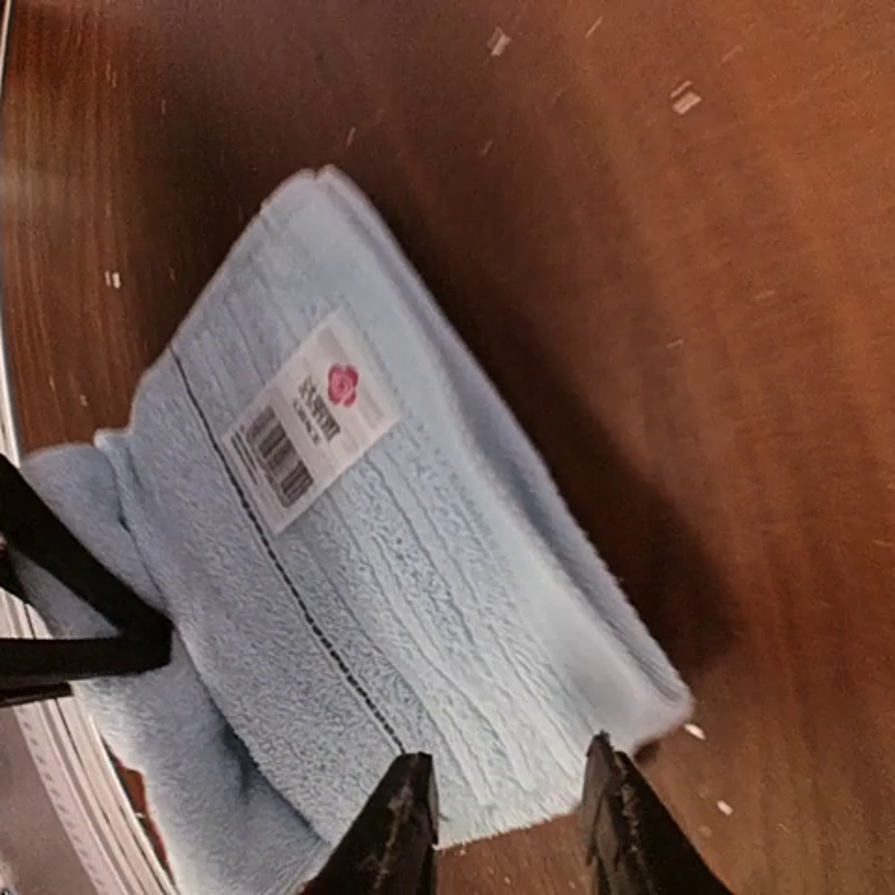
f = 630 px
The light blue towel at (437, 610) is the target. How far do I shift sideways and vertically to align? -> left by 1.5 centimeters / up by 0.2 centimeters
Need depth of the light blue towel from the camera. -> 13.0 centimeters
